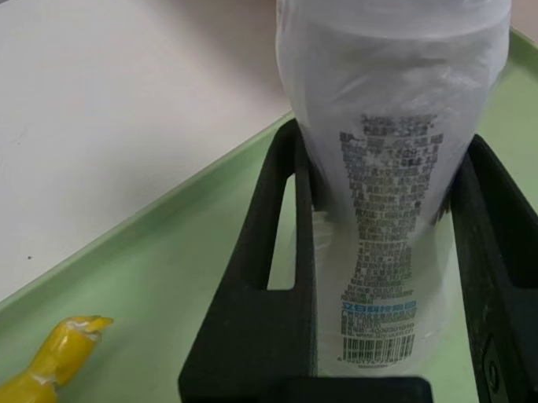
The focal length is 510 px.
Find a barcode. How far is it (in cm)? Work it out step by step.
Location: (387, 350)
Edge pixels: (343, 351), (411, 348)
Size in pixels = sqrt((411 - 343)^2 + (351 - 348)^2) = 68 px
Real size: about 2.1 cm
Distance = focal length * real size / size in pixels = 510 * 2.1 / 68 = 15.8 cm
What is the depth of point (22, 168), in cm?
21.1
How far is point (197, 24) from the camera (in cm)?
26.0
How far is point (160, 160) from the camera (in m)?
0.215
